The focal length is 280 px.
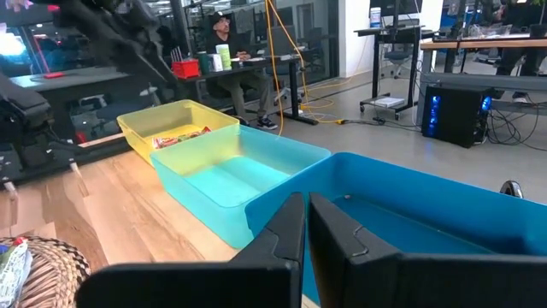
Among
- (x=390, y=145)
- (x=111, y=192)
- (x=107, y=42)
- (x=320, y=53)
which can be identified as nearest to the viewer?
(x=107, y=42)

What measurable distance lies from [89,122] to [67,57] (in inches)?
46.31

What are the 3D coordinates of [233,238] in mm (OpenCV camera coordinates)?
(-51, 97, 326)

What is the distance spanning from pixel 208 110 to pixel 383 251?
674mm

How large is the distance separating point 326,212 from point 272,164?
0.44 meters

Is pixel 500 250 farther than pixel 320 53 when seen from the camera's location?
No

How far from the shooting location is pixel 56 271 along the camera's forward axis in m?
0.31

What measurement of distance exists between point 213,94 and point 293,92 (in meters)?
1.17

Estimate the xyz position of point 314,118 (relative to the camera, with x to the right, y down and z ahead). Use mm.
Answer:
(449, -441, 3357)

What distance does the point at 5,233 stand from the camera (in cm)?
38.8

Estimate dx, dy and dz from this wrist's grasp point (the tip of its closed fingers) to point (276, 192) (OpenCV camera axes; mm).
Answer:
(-11, 25, 218)

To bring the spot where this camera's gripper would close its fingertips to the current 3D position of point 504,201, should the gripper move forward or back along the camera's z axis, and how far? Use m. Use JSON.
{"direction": "forward", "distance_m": 0.167}

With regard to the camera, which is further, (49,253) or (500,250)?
(49,253)

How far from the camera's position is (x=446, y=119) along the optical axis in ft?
8.23

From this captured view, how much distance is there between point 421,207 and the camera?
0.34 metres

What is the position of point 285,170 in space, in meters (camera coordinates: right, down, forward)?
(0.016, 0.028, 0.501)

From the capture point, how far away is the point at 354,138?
110.07 inches

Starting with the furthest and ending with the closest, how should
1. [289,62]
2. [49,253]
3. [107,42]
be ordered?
[289,62] → [107,42] → [49,253]

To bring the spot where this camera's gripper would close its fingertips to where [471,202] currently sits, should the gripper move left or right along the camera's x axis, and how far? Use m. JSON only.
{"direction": "right", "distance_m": 0.202}

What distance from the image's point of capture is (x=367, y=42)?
17.745ft

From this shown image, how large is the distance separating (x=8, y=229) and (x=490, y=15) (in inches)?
145.74

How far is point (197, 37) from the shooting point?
98.83 inches

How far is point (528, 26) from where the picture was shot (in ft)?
8.04

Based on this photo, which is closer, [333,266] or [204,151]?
[333,266]

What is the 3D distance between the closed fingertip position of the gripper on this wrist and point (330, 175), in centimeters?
30.3

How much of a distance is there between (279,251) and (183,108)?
75.0 cm

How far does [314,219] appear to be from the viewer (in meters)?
0.08
